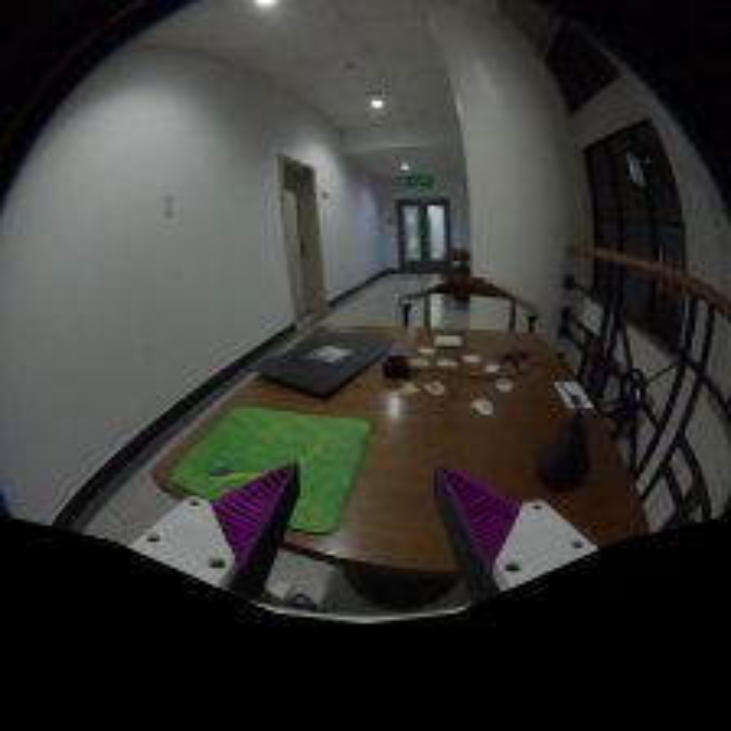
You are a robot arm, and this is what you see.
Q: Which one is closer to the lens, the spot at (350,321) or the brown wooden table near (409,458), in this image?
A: Going with the brown wooden table near (409,458).
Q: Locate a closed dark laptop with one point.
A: (321,373)
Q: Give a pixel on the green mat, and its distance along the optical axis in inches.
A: (272,448), 15 in
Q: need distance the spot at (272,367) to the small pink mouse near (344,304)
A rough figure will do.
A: I can't find the small pink mouse in this picture.
